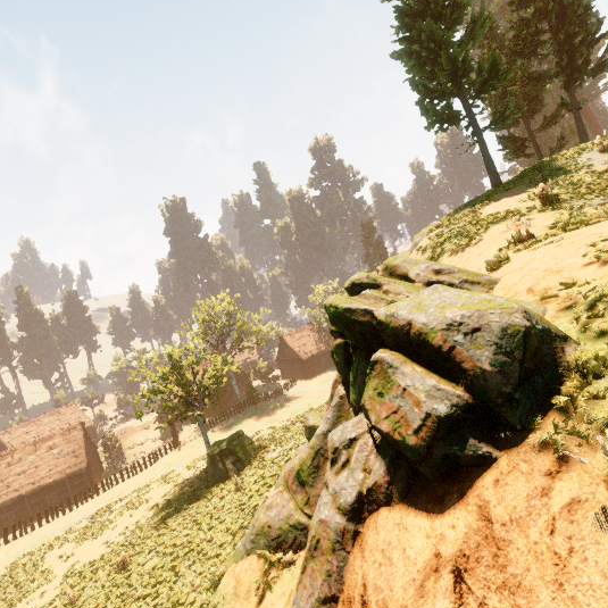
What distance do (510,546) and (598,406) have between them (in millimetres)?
1737

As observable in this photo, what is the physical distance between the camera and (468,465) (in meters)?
4.52

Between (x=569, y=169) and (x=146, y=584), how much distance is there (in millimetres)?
24617

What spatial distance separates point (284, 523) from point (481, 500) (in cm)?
584

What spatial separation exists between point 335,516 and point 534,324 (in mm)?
4084

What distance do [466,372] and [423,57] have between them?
1913 cm

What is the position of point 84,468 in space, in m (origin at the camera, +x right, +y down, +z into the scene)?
(-25.23, 18.87, 41.26)

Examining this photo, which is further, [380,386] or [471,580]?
[380,386]

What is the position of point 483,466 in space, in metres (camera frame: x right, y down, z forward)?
(2.13, 1.93, 4.49)

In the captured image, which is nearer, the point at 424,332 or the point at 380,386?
the point at 424,332

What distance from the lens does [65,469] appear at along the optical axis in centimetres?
4074

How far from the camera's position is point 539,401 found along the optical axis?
448 cm

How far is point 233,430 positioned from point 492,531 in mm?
40516

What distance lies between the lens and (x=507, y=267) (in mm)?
9016

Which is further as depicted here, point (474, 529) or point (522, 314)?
point (522, 314)

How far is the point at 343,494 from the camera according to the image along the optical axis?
590cm

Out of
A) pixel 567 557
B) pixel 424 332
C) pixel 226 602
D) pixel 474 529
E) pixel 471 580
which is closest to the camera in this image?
pixel 567 557

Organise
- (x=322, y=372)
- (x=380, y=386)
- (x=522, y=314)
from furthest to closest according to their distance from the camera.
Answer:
(x=322, y=372)
(x=380, y=386)
(x=522, y=314)

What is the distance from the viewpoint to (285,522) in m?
8.68

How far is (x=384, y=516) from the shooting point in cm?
526

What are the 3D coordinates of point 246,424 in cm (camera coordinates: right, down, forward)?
(-675, 1383, 4203)

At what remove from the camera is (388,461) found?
212 inches

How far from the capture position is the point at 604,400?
13.4ft
